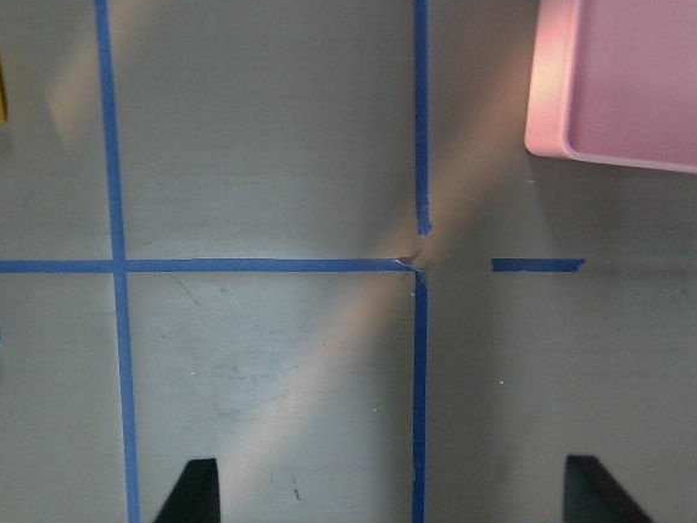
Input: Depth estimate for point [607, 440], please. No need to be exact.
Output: 19 inches
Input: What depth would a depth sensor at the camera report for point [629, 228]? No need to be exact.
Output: 18 inches
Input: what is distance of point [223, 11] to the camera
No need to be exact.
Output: 17 inches
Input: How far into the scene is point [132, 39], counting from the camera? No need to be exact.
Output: 17 inches
